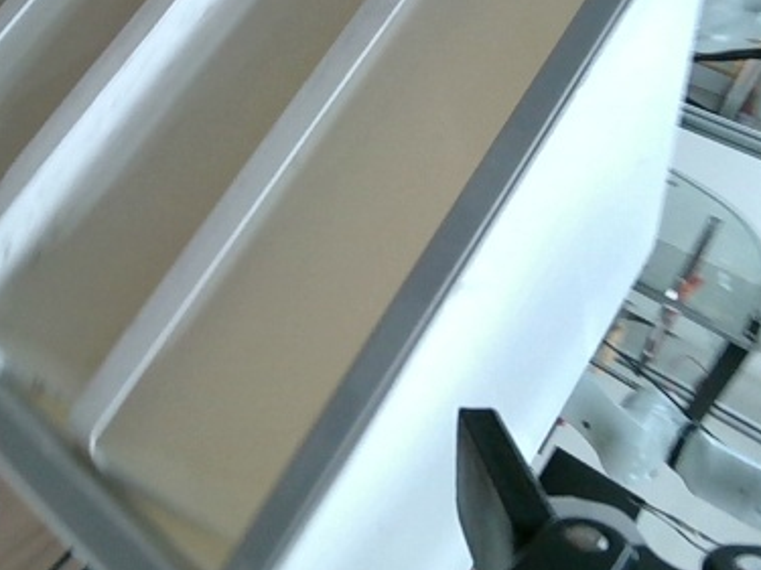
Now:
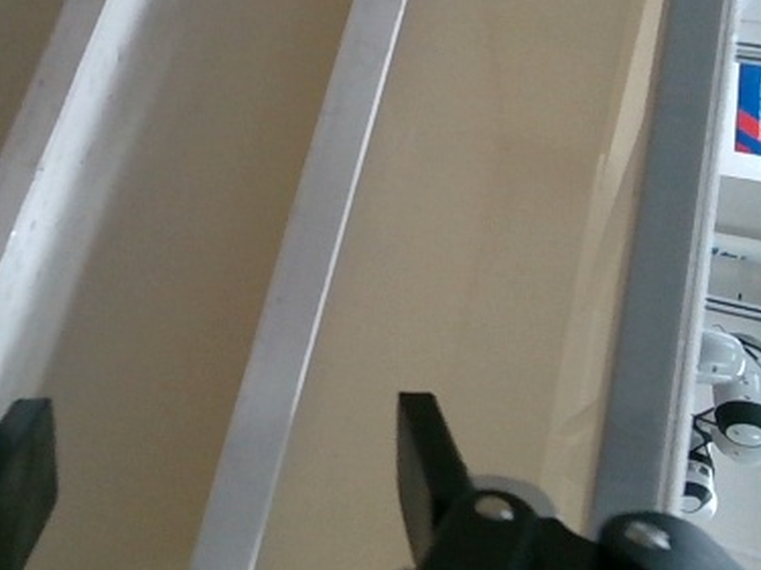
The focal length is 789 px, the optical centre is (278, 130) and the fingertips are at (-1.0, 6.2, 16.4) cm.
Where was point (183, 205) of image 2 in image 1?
[226, 126]
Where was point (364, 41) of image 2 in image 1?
[355, 38]
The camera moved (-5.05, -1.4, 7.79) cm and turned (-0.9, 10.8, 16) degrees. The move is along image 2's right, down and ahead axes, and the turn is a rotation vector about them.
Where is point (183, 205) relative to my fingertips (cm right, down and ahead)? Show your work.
In image 1: (226, 126)
Lens distortion: small
Corrected for the turn = (226, 126) rotated by (0.9, -10.8, -16) degrees = (74, 149)
Shift in x = 74 - 183 = -109 px
Pixels from centre = 74 - 278 = -204 px
Depth = (focal length * move right - pixels from centre * move ahead) / shift = (789 * (-5.05) - (-204) * 7.79) / (-109) = (-3984.45 - (-1589.16)) / (-109) = -2395.29 / (-109) = 22.0 cm
Right of the camera = (x - centre x) * depth / focal length = (183 - 278) * 22.0 / 789 = -2.6 cm
Down from the camera = (y - centre y) * depth / focal length = (205 - 130) * 22.0 / 789 = 2.1 cm
Offset = (right, down, depth) - fingertips = (-2.6, 2.1, 22.0) - (-1.0, 6.2, 16.4) = (-1.6, -4.1, 5.6) cm
Between the fingers? no
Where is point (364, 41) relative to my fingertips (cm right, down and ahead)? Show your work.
In image 1: (355, 38)
Lens distortion: small
Corrected for the turn = (355, 38) rotated by (0.9, -10.8, -16) degrees = (177, 28)
Shift in x = 177 - 364 = -187 px
Pixels from centre = 177 - 278 = -101 px
Depth = (focal length * move right - pixels from centre * move ahead) / shift = (789 * (-5.05) - (-101) * 7.79) / (-187) = (-3984.45 - (-786.79)) / (-187) = -3197.66 / (-187) = 17.1 cm
Right of the camera = (x - centre x) * depth / focal length = (364 - 278) * 17.1 / 789 = 1.9 cm
Down from the camera = (y - centre y) * depth / focal length = (41 - 130) * 17.1 / 789 = -1.9 cm
Offset = (right, down, depth) - fingertips = (1.9, -1.9, 17.1) - (-1.0, 6.2, 16.4) = (2.9, -8.1, 0.7) cm
Between the fingers? no
